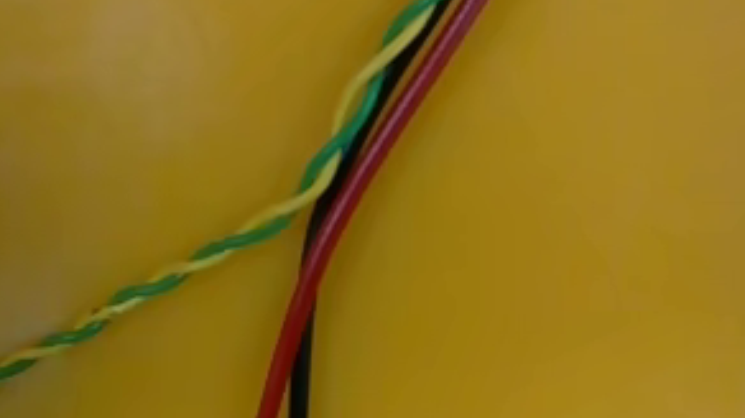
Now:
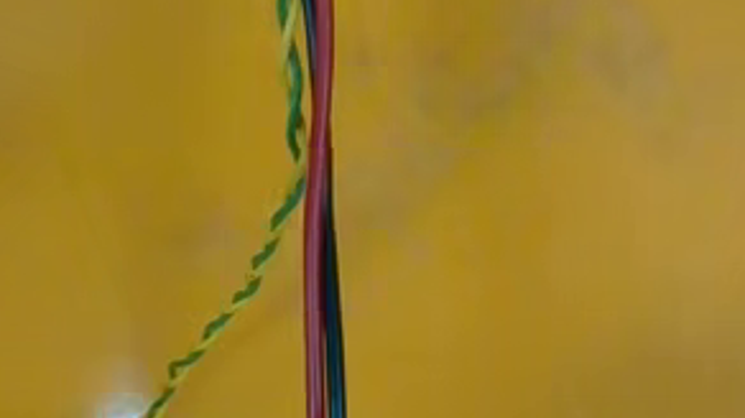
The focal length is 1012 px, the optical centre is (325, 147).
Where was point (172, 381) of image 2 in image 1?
out of view
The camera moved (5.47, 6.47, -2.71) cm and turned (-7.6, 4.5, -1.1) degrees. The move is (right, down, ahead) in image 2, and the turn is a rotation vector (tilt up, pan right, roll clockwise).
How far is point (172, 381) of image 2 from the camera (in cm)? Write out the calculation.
In image 1: out of view, so can't triangulate
Estimated depth ≈ 15.9 cm
